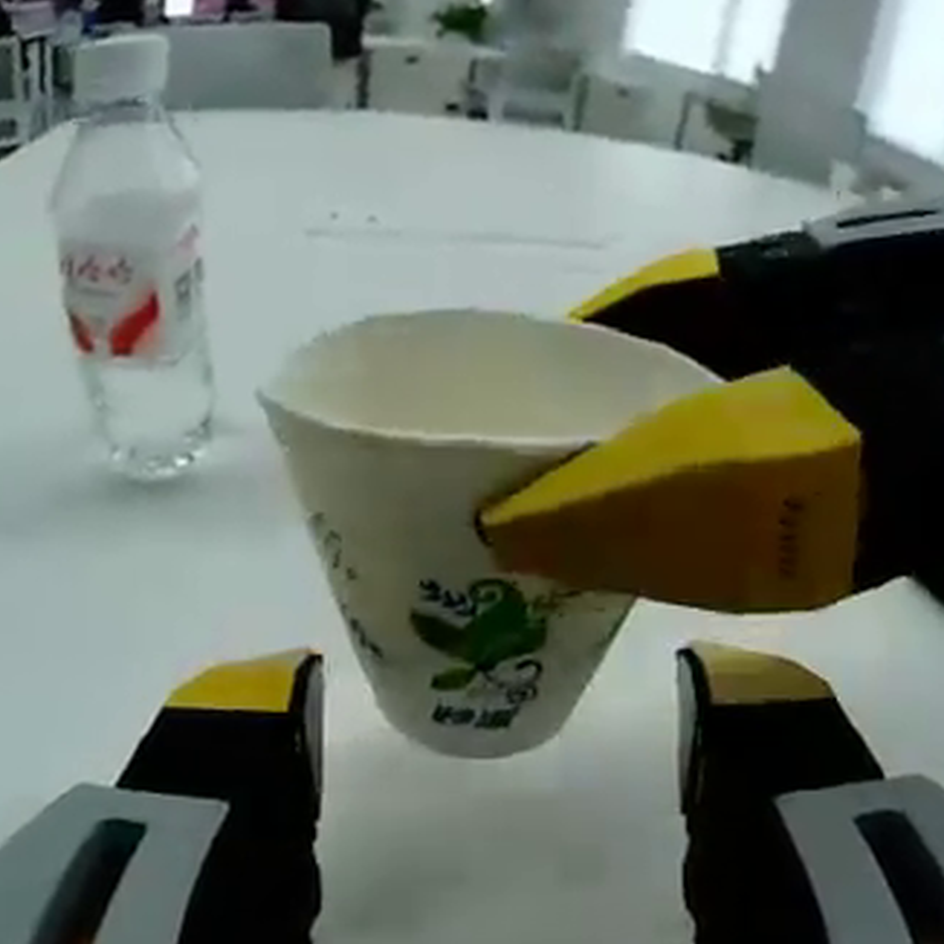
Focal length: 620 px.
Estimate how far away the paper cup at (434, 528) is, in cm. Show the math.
Actual size ≈ 8.1 cm
Edges: (374, 686), (515, 315)
Apparent size = sqrt((515 - 374)^2 + (686 - 315)^2) = 397 px
Distance from the camera = focal length * actual size / apparent size = 620 * 8.1 / 397 = 12.6 cm
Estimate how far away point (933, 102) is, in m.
1.805
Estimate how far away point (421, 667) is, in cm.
10.3
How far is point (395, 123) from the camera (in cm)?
91.7
